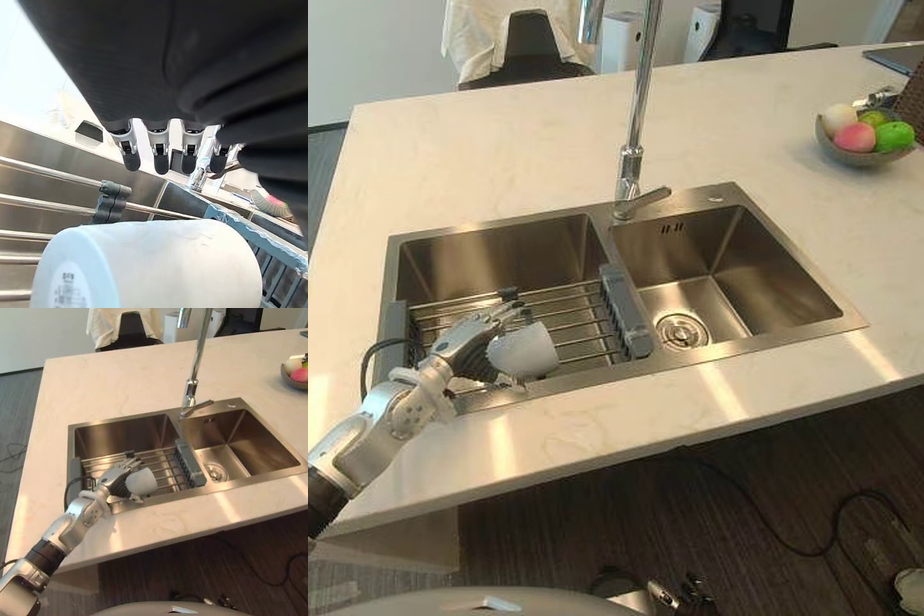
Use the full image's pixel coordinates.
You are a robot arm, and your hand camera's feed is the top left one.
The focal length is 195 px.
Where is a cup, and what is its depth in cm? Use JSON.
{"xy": [154, 262], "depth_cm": 9.9}
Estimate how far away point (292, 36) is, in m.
0.05
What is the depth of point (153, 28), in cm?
5.5
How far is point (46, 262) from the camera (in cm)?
11.4
